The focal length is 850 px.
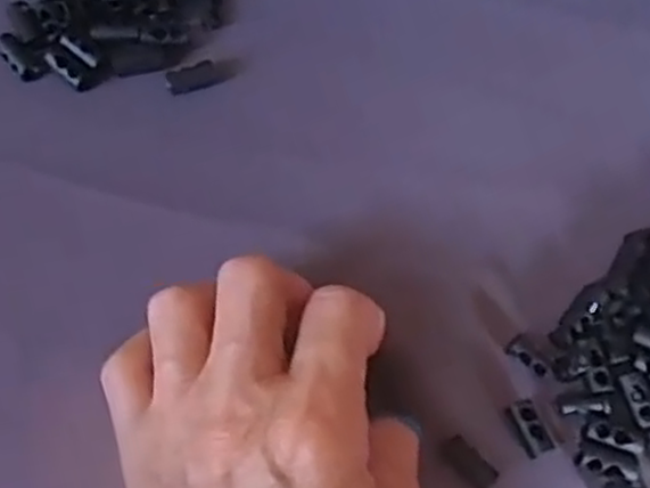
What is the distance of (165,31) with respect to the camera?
0.32 meters

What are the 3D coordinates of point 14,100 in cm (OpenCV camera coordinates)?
(-11.4, -5.2, 30.8)

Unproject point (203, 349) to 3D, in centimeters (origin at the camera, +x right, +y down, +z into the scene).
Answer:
(-3.5, 3.1, 24.6)

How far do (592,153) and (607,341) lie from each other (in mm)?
74

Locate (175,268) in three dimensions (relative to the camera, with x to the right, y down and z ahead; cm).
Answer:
(-5.2, 0.8, 29.3)

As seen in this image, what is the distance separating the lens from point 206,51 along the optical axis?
0.32 meters

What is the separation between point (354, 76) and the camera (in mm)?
326

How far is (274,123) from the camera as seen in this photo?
0.32 m

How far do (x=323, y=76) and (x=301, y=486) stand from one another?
164mm

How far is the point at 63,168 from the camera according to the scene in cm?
30.3

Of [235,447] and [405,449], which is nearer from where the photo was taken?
[235,447]

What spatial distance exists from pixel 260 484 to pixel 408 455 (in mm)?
52

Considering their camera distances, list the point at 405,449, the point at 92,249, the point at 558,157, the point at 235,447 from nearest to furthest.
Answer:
the point at 235,447 → the point at 405,449 → the point at 92,249 → the point at 558,157

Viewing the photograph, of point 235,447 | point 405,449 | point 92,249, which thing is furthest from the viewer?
point 92,249

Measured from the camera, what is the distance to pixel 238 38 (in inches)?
12.83

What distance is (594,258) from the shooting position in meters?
0.31

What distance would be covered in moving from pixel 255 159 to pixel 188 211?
31 millimetres

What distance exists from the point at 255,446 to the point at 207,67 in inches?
6.08

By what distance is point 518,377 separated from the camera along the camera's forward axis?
293 mm

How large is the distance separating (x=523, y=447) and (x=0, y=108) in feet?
0.71

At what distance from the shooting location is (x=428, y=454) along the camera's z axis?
27.6 centimetres

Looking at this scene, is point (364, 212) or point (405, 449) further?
point (364, 212)
